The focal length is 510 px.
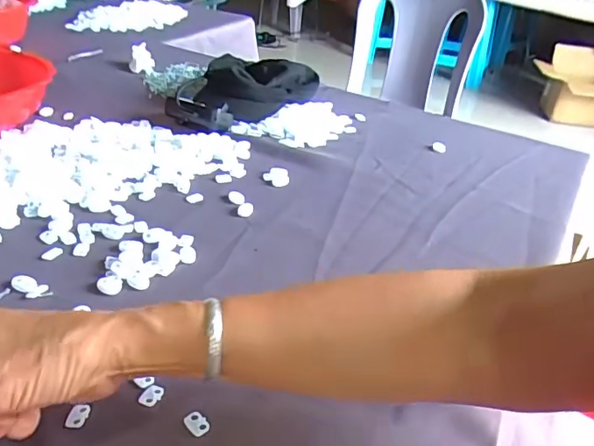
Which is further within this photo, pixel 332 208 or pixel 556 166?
pixel 556 166

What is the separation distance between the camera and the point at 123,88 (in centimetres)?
90.4

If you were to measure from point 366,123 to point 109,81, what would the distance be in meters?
0.445

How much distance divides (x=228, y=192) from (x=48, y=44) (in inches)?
29.64

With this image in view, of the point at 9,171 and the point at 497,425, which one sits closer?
the point at 497,425

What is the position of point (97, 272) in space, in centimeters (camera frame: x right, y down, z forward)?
(-18.9, 4.8, 48.7)

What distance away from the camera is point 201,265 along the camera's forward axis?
19.81 inches

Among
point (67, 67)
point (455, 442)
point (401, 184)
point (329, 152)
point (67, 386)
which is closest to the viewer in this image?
point (67, 386)

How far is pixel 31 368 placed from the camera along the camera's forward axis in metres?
0.265

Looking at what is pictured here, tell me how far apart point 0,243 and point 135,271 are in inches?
5.78

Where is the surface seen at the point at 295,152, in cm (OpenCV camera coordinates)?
(-0.1, -9.7, 73.0)

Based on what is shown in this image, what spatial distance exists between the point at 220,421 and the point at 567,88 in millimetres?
2695

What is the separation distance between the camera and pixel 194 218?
1.875ft

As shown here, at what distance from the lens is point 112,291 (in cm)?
45.8

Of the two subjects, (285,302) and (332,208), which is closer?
(285,302)

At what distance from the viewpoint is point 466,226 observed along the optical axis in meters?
0.611

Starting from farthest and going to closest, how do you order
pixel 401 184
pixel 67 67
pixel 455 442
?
1. pixel 67 67
2. pixel 401 184
3. pixel 455 442

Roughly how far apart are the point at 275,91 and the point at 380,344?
0.596m

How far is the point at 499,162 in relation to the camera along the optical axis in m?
0.762

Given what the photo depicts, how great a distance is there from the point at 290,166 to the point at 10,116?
1.216 feet

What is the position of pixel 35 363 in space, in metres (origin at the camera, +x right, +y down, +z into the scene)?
(-0.139, 0.075, 0.267)

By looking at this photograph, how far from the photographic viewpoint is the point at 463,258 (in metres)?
0.564

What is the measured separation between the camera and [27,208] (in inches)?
21.96
